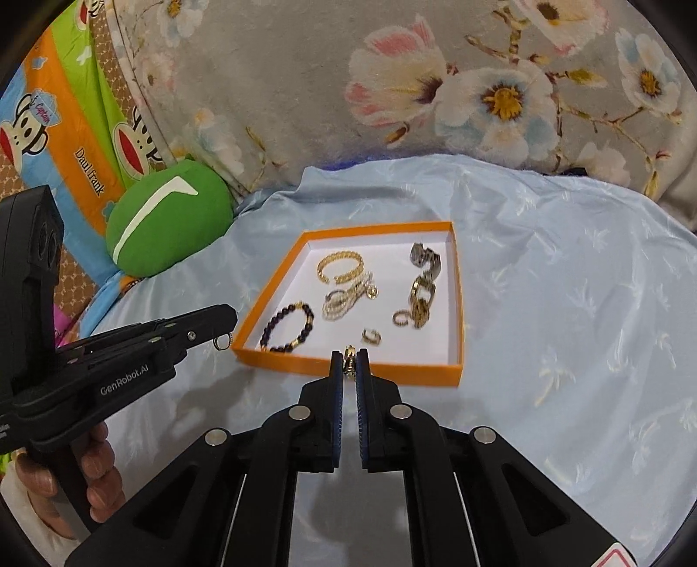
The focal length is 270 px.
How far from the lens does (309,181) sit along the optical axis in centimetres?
46.6

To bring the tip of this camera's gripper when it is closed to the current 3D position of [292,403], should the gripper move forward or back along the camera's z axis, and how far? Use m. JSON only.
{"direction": "forward", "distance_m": 0.084}

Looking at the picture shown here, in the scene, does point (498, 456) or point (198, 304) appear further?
point (198, 304)

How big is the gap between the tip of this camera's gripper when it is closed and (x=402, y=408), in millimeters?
55

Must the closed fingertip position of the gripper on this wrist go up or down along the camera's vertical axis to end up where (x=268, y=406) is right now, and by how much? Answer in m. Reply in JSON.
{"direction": "down", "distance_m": 0.063}

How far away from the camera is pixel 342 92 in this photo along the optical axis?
1.192 ft

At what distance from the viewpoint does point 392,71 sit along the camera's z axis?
1.014 ft

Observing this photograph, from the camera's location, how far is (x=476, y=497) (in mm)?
48

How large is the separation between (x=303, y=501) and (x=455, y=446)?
0.146m

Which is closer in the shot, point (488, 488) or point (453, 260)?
point (488, 488)

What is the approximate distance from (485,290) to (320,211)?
1.023 feet

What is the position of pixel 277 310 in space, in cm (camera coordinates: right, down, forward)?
(-8.5, 2.0, 30.8)

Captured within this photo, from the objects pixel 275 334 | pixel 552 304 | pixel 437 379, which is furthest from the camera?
pixel 275 334

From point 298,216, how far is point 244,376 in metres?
0.313

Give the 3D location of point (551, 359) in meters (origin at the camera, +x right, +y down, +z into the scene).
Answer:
(0.170, 0.056, 0.177)

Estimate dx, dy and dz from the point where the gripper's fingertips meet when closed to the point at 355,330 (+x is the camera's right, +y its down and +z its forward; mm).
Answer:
(3, -1, 132)

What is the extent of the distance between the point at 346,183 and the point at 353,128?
11.2 cm

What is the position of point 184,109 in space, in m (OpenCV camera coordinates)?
(-0.382, -0.421, 0.422)

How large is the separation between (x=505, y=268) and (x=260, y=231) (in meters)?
0.408

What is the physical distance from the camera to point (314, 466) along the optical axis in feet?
0.205

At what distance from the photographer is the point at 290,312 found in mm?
301

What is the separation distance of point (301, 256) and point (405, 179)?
0.201 metres

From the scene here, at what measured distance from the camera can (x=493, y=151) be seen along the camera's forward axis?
365 mm

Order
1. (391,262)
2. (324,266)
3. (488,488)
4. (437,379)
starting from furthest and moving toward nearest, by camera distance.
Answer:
(324,266), (391,262), (437,379), (488,488)

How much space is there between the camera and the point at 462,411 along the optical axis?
0.174 metres

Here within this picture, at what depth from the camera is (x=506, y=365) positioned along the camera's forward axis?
190 millimetres

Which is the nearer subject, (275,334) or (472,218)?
(275,334)
